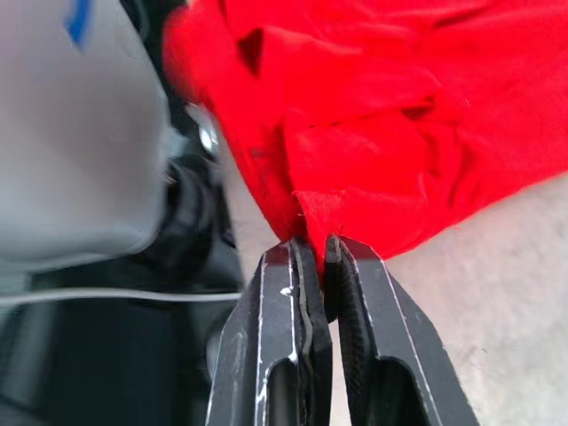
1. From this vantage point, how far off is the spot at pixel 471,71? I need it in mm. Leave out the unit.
171
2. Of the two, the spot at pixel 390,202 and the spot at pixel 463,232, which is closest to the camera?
spot at pixel 390,202
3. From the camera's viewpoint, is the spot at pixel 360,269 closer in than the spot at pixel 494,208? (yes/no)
yes
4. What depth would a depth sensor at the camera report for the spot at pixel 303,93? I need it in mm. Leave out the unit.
146
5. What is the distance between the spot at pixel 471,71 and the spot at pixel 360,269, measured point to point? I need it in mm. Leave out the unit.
149
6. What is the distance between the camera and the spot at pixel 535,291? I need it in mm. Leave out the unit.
152
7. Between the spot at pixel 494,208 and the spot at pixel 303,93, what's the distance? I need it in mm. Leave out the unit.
104
